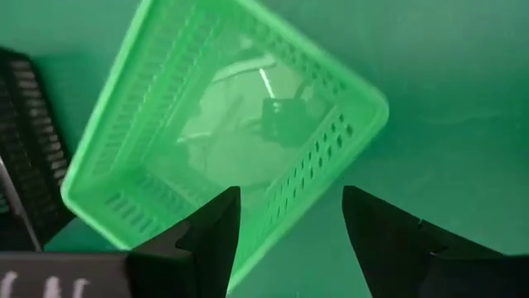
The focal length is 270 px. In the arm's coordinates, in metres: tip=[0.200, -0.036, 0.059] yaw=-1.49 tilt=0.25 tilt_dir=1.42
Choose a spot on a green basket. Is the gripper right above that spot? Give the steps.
Green basket: pixel (232, 108)
Going straight down, the gripper lands at: (305, 155)
Gap right in the picture ≈ -0.051 m
Gap up in the picture ≈ 0.024 m
Picture right, in the arm's axes = (cos(yaw), sin(yaw)) = (cos(-1.49), sin(-1.49)) = (0.081, -0.997)
Picture up, in the arm's axes = (-sin(yaw), cos(yaw)) = (0.997, 0.081)
Move = gap right · picture right + gap up · picture up = -0.051 · (0.081, -0.997) + 0.024 · (0.997, 0.081) = (0.020, 0.053) m
Target = tip + move = (0.200, -0.036) + (0.020, 0.053) = (0.220, 0.017) m
Length of the move = √(0.020² + 0.053²) = 0.057 m
Lined up (within 0.02 m)? 0.057 ≥ 0.02, so no
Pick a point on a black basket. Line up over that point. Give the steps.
Black basket: pixel (46, 168)
Going straight down, the gripper lands at: (305, 155)
Gap right in the picture ≈ -0.176 m
Gap up in the picture ≈ -0.016 m
Picture right, in the arm's axes = (cos(yaw), sin(yaw)) = (cos(-1.49), sin(-1.49)) = (0.081, -0.997)
Picture up, in the arm's axes = (-sin(yaw), cos(yaw)) = (0.997, 0.081)
Move = gap right · picture right + gap up · picture up = -0.176 · (0.081, -0.997) + (-0.016) · (0.997, 0.081) = (-0.030, 0.174) m
Target = tip + move = (0.200, -0.036) + (-0.030, 0.174) = (0.170, 0.138) m
Length of the move = √((-0.030)² + 0.174²) = 0.177 m
Lined up to begin with (within 0.02 m)? 0.177 ≥ 0.02, so no
